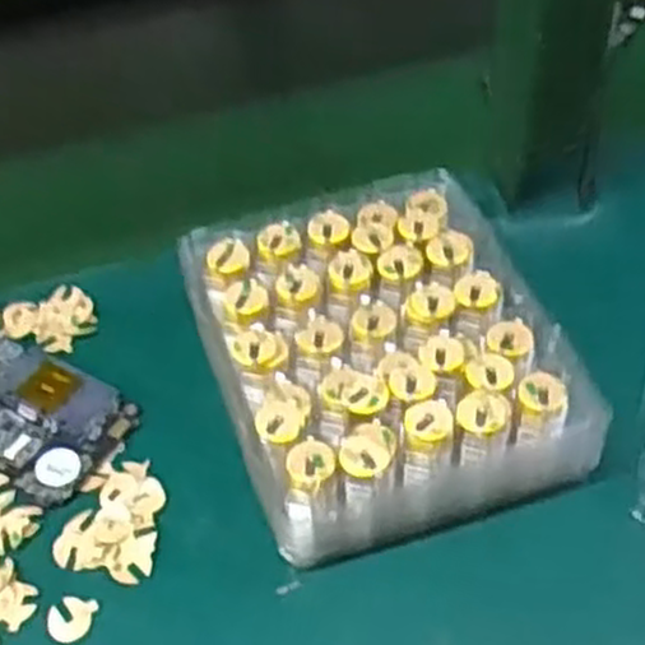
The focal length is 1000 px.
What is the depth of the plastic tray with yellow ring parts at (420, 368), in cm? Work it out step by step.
Opposite edges: (244, 466), (578, 355)
True span ≈ 16.4 cm
Span in the image = sqrt((578 - 244)^2 + (466 - 355)^2) = 352 px
Depth = focal length * true span / span in the image = 1000 * 16.4 / 352 = 46.6 cm
